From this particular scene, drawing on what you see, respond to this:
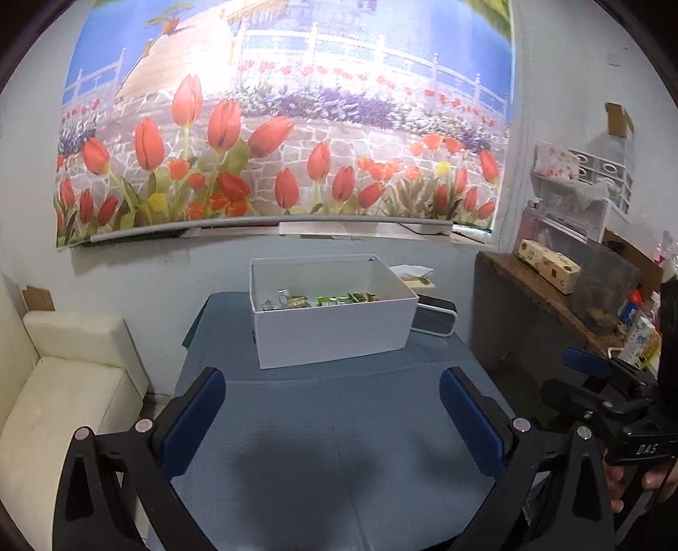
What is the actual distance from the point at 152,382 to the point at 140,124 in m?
0.93

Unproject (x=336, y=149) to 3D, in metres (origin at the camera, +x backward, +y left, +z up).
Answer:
(-0.570, -0.006, 0.351)

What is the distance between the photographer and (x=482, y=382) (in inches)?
16.85

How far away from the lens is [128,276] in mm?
613

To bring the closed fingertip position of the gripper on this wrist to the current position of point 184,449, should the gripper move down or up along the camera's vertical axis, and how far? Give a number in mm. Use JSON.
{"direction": "down", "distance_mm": 19}

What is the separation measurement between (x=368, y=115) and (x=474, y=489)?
30.67 inches

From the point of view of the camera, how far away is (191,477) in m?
0.23

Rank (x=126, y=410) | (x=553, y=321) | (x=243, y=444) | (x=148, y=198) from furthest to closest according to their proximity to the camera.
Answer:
(x=553, y=321) → (x=126, y=410) → (x=148, y=198) → (x=243, y=444)

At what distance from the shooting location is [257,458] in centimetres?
28.1

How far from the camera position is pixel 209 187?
1.755 ft

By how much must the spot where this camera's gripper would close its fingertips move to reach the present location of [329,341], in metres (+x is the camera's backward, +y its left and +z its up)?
(-0.306, 0.008, -0.048)

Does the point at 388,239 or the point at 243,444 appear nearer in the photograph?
the point at 243,444

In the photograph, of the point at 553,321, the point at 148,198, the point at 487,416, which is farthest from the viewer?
the point at 553,321

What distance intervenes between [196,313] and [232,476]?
0.58m

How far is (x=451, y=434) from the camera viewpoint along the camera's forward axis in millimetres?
330

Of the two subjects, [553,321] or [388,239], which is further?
[553,321]

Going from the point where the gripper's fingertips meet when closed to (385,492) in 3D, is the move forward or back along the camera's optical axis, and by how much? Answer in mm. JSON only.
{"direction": "forward", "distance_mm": 123}

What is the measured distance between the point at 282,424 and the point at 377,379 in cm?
18.2

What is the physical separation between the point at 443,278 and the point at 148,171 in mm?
938

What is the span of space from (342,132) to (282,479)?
2.267 ft

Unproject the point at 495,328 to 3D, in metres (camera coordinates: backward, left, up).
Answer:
(-1.043, -0.754, -0.164)

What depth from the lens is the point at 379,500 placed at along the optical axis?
242 mm

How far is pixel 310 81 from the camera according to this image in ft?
1.50

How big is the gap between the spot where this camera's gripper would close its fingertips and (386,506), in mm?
258

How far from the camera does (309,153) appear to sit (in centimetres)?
55.9

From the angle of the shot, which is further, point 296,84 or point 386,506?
point 296,84

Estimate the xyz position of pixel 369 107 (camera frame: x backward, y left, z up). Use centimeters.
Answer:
(-52.5, -8.8, 46.1)
